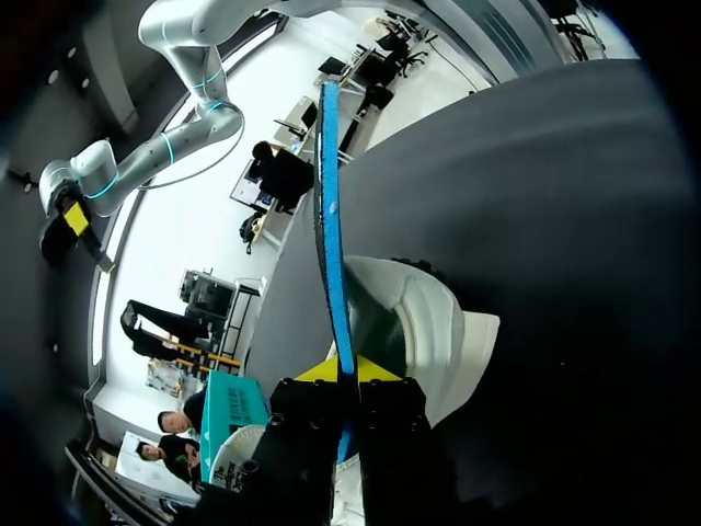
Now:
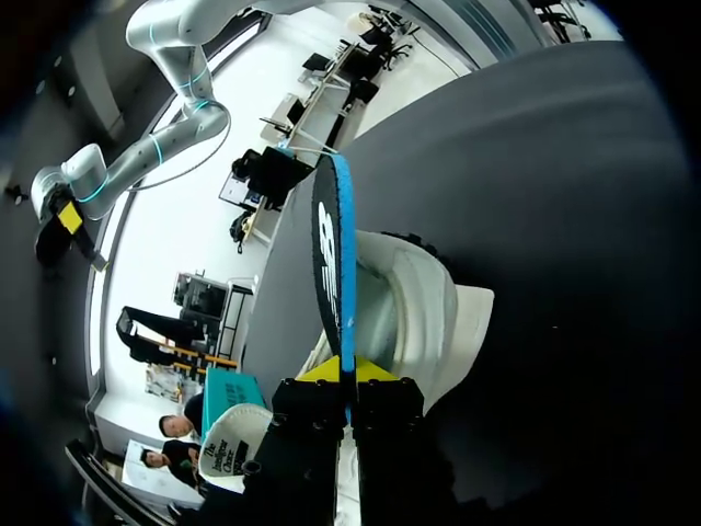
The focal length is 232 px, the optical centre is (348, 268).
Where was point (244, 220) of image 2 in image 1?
[255, 221]
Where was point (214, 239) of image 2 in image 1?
[222, 239]
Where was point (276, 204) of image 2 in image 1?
[287, 207]
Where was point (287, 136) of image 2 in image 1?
[301, 139]
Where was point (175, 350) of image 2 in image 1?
[179, 346]
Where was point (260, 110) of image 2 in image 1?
[274, 112]
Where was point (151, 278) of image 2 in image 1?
[158, 274]
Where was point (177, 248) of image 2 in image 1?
[186, 245]
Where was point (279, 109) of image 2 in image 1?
[294, 111]
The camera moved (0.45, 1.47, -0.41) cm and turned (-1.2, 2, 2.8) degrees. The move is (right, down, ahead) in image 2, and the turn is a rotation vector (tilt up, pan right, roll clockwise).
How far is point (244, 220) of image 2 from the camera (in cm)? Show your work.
In image 1: (255, 221)
Lens distortion: too large to triangulate
Estimated depth ≈ 251.7 cm
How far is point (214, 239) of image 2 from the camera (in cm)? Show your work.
In image 1: (222, 239)
Lens distortion: too large to triangulate
Estimated depth ≈ 255.6 cm
